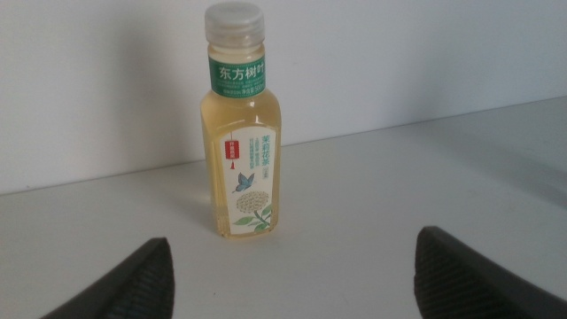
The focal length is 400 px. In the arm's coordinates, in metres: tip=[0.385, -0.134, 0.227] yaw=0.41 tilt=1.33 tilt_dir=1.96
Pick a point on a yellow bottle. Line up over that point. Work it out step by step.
Yellow bottle: at (242, 132)
Spot straight below the gripper: below the picture
Offset right in the picture: about -0.031 m
Offset up in the picture: about 0.169 m
Picture right, in the arm's axes = (cos(yaw), sin(yaw)) = (cos(0.41), sin(0.41)) = (0.917, 0.399)
Picture up, in the arm's axes = (-sin(yaw), cos(yaw)) = (-0.399, 0.917)
Move = offset right * picture right + offset up * picture up = -0.031 * (0.917, 0.399) + 0.169 * (-0.399, 0.917) = (-0.096, 0.143) m
New position = tip + move = (0.385, -0.134) + (-0.096, 0.143) = (0.289, 0.009) m
Distance to move = sqrt((-0.096)^2 + 0.143^2) = 0.172 m
Lined up before moving (within 0.02 m)? 0.172 >= 0.02, so no
